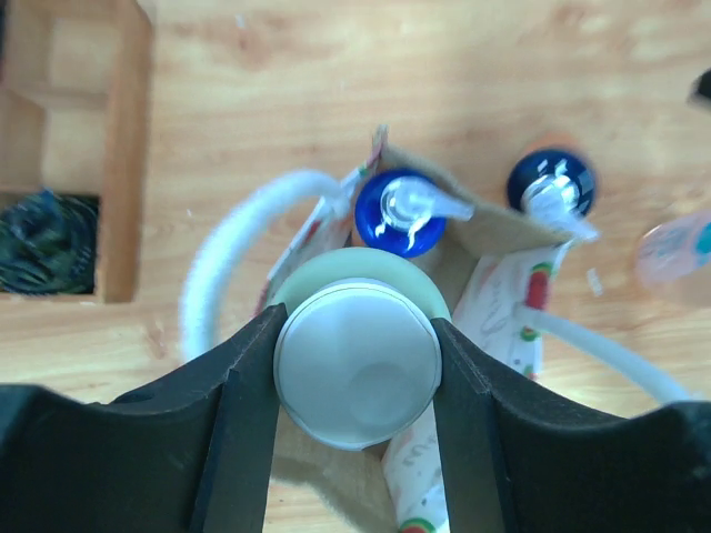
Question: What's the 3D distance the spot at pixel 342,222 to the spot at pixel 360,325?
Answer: about 16 centimetres

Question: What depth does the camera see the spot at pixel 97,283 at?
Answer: about 34 centimetres

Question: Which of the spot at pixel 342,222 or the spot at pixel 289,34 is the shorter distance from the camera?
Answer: the spot at pixel 342,222

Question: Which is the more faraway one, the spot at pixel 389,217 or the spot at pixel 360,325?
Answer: the spot at pixel 389,217

